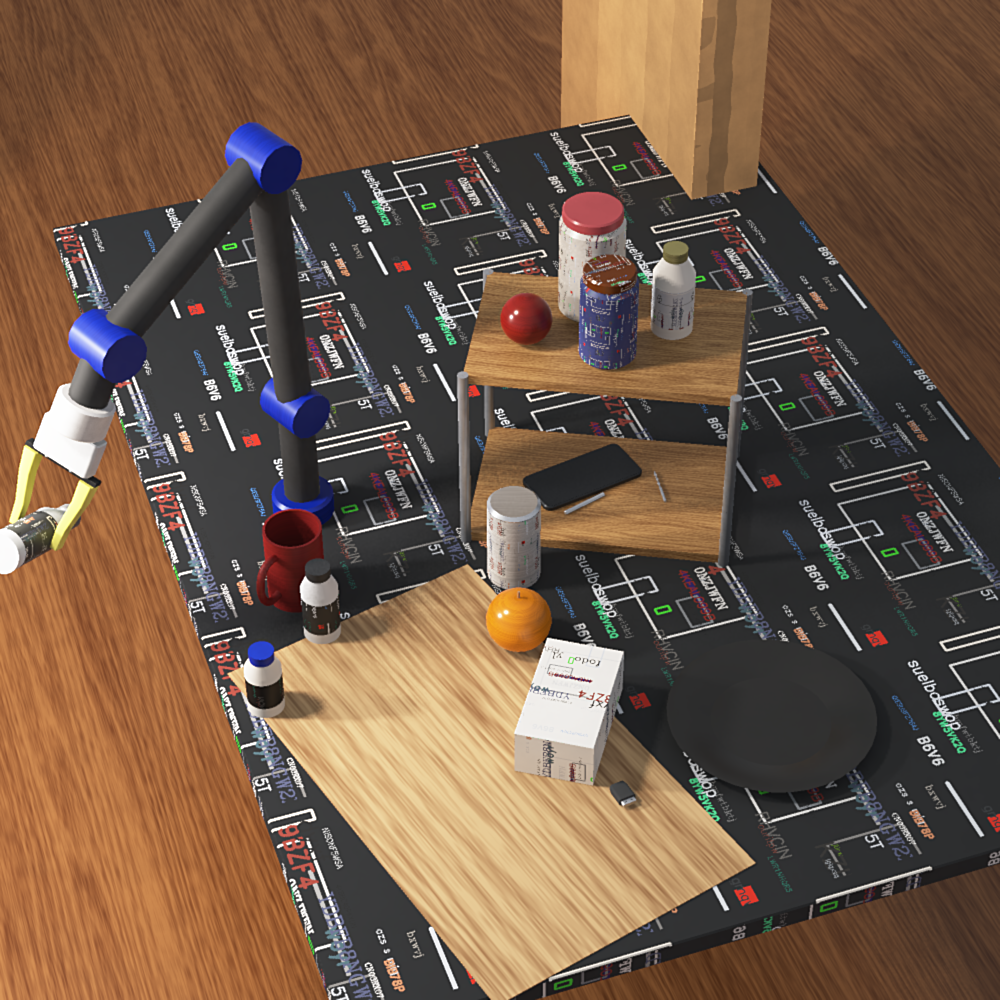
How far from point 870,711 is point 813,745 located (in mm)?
82

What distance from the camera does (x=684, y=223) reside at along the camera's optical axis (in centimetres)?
351.4

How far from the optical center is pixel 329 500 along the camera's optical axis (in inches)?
118.17

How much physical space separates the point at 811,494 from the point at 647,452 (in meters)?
0.22

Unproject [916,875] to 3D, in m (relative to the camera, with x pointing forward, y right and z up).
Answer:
(2.584, 0.458, -0.413)

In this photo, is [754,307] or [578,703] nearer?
[578,703]

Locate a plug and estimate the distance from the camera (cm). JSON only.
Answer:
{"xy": [622, 793], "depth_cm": 265.4}

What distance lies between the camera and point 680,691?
2.77 metres

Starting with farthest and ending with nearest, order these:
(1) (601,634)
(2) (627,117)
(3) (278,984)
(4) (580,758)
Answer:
(2) (627,117)
(3) (278,984)
(1) (601,634)
(4) (580,758)

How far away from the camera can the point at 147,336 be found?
331.3 cm

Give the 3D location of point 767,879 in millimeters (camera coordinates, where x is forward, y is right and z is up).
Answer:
(2576, 293, -416)

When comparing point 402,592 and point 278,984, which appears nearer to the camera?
point 402,592

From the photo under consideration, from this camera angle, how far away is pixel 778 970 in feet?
10.82

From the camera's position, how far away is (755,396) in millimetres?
3205

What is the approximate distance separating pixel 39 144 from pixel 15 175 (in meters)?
0.12

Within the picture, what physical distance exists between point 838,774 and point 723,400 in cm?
46.1

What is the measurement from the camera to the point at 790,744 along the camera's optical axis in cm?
271.9

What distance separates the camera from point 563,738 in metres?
2.65
